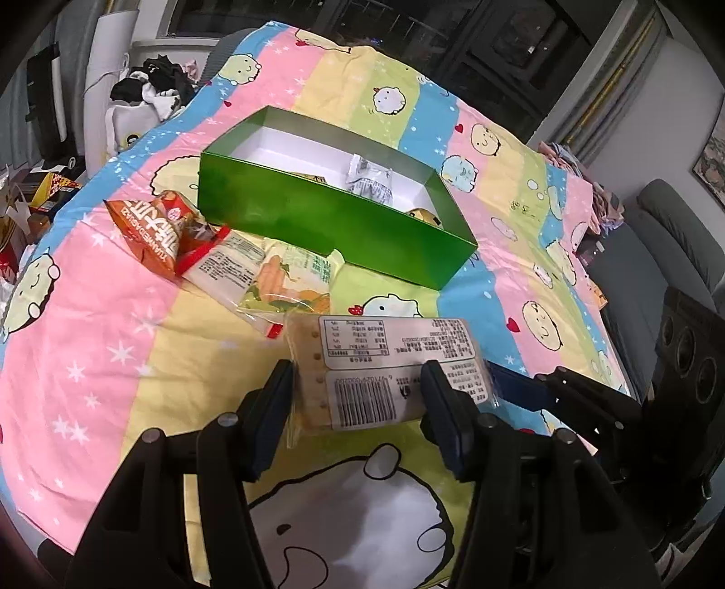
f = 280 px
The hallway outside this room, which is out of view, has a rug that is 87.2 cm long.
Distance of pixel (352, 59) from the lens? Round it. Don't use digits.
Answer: eighteen inches
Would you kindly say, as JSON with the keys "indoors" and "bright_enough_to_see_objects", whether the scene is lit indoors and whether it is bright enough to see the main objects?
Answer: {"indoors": true, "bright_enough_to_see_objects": true}
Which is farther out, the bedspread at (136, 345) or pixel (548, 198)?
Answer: pixel (548, 198)
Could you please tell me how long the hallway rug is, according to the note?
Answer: The hallway rug is 87.2 cm long.
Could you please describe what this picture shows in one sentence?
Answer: A black robotic gripper holds a clear-wrapped packet with a printed label and barcode above a colourful striped cloth with cartoon characters, where a green open box and several snack packets are resting.
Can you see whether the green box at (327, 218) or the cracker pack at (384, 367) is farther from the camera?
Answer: the green box
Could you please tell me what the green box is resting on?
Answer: The green box is on the colourful striped cloth with cartoon characters.
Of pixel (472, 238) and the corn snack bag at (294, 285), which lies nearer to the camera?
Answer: the corn snack bag at (294, 285)
